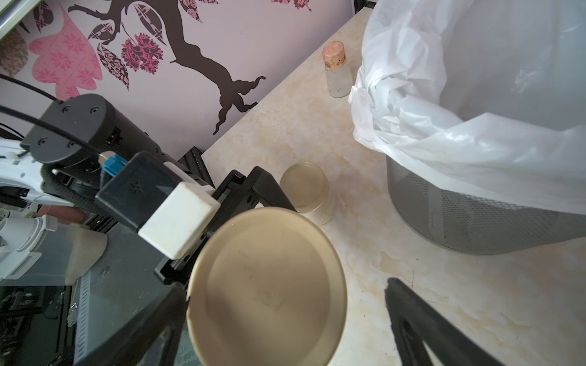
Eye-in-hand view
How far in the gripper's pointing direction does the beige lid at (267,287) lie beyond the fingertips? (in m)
0.010 m
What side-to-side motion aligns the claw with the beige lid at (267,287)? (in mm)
10 mm left
